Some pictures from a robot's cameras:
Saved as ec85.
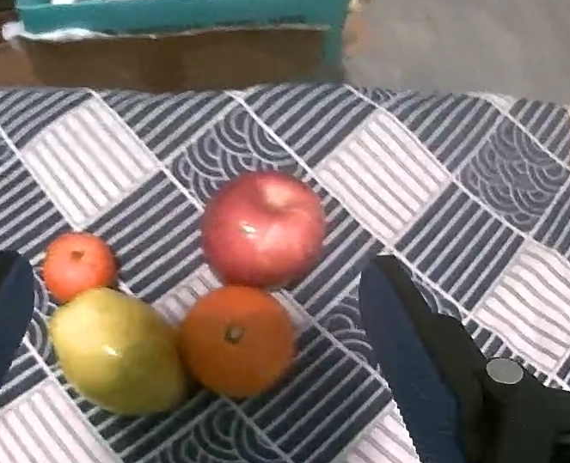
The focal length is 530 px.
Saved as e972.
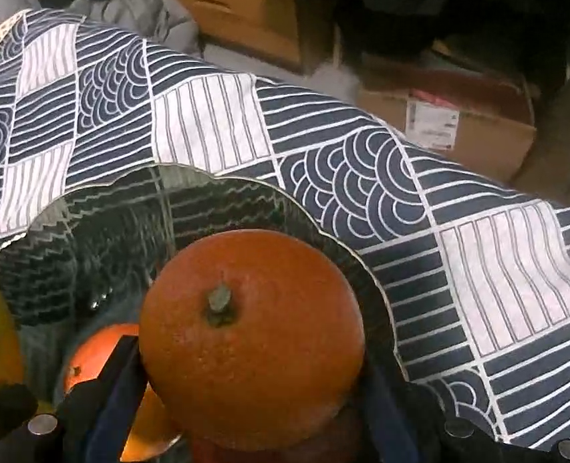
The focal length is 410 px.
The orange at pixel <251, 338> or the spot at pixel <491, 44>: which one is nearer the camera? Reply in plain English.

I'd say the orange at pixel <251, 338>.

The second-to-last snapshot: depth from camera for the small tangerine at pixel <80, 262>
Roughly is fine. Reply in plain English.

I'd say 29cm.

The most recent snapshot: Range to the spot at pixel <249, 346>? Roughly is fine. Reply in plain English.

Looks like 9cm.

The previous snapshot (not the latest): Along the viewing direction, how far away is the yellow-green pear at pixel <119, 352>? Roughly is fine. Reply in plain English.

Around 26cm.

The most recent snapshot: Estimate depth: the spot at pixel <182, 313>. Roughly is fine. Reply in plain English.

I'd say 10cm.

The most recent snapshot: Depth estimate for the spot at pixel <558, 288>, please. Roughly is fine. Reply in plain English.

Approximately 18cm.

